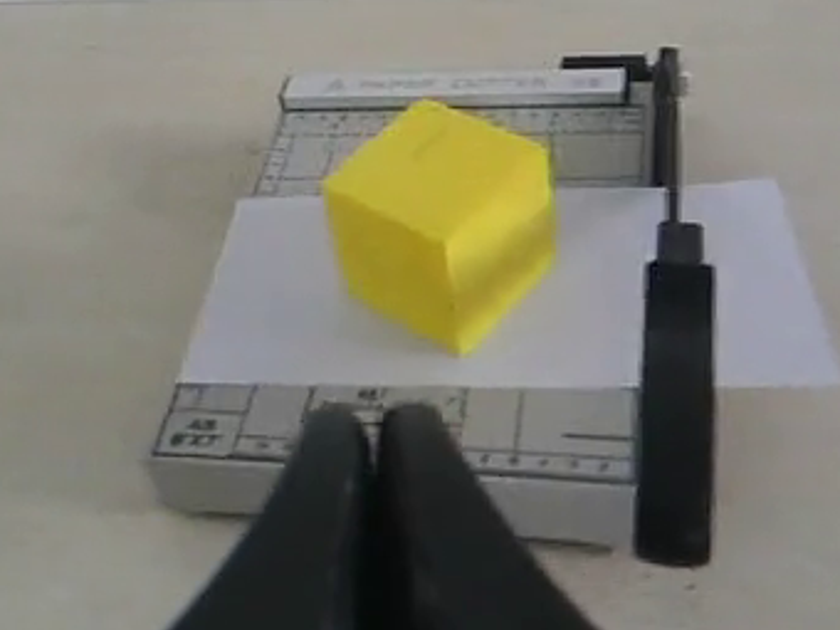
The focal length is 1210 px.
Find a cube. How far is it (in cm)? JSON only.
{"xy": [441, 221], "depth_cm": 42.3}
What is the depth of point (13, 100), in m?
0.709
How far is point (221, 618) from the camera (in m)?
0.079
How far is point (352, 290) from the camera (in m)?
0.484
